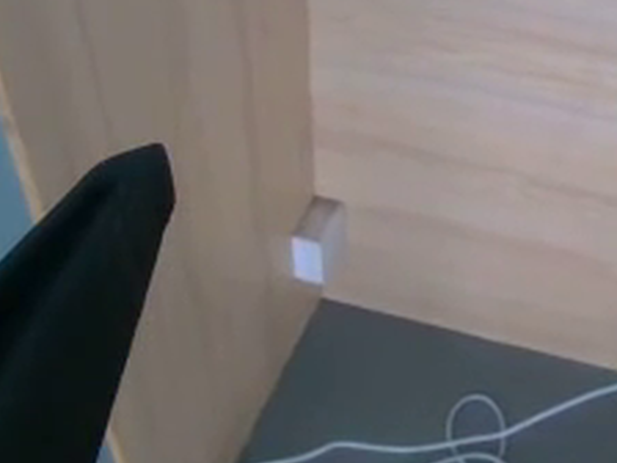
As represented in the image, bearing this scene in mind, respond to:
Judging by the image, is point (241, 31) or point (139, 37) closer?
point (139, 37)

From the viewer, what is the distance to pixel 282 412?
128.5 cm

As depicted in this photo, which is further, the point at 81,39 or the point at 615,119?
the point at 615,119

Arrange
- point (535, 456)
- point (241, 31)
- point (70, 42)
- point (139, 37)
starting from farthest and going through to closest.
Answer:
point (535, 456), point (241, 31), point (139, 37), point (70, 42)

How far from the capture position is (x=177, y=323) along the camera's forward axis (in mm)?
945

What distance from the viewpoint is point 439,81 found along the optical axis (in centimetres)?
105.8

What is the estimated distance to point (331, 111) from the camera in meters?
1.145

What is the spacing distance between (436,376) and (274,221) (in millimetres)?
349

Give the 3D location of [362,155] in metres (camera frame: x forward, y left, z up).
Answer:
(1.176, -0.072, 0.095)

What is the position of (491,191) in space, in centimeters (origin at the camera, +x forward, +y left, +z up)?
(114.4, -23.2, 4.9)

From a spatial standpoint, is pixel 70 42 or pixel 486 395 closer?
pixel 70 42

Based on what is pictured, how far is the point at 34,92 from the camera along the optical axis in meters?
0.637

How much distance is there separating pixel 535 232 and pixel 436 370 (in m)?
0.259

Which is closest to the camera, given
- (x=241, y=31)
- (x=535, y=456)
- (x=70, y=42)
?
(x=70, y=42)

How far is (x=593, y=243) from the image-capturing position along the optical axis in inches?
45.13

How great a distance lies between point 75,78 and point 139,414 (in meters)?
0.379

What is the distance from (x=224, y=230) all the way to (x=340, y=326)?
412 millimetres

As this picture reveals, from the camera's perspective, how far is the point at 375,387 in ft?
4.243

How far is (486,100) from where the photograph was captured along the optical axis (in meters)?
1.055

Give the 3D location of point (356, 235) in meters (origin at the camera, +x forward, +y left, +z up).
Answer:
(1.285, -0.071, -0.006)

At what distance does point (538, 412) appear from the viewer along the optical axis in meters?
1.243

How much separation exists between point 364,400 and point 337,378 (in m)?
0.052

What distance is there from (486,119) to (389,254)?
0.286m
